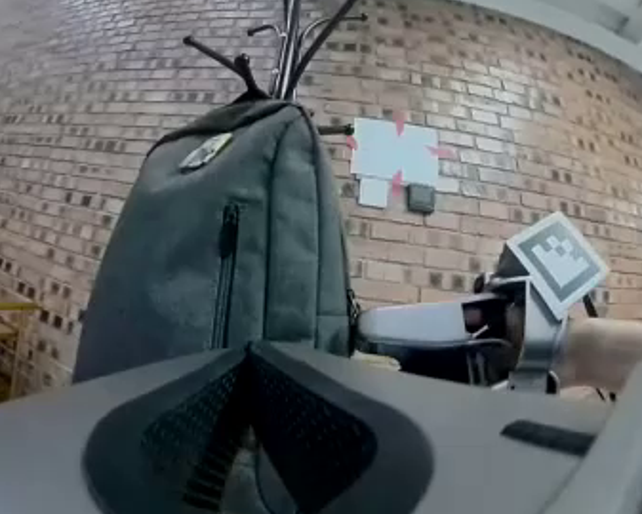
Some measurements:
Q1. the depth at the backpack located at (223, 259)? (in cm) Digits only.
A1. 21.8

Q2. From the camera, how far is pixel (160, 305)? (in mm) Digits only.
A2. 204

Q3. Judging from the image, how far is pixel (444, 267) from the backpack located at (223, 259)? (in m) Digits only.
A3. 0.809

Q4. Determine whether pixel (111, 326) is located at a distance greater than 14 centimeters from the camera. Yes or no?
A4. yes

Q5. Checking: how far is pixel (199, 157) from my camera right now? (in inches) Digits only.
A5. 10.4

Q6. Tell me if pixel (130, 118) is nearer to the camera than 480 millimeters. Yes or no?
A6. no

